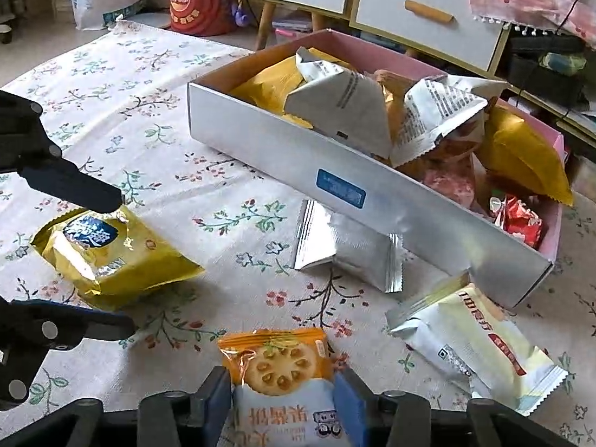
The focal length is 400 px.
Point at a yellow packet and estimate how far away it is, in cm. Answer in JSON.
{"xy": [114, 260], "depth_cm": 17.7}
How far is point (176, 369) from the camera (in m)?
0.174
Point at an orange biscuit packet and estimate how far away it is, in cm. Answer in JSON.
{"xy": [291, 436], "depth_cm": 13.0}
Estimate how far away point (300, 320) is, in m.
0.196
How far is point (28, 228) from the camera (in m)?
0.224
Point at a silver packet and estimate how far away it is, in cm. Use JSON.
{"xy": [372, 256], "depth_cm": 20.7}
